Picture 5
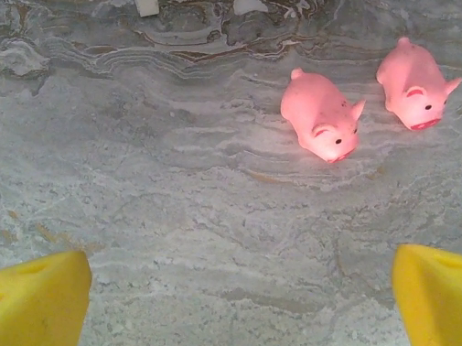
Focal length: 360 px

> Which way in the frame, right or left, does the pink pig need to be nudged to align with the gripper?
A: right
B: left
B
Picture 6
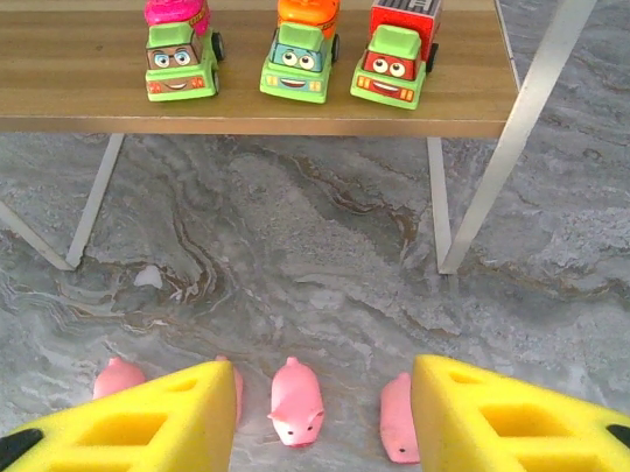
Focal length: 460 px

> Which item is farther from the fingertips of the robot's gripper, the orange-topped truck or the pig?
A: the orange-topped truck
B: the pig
B
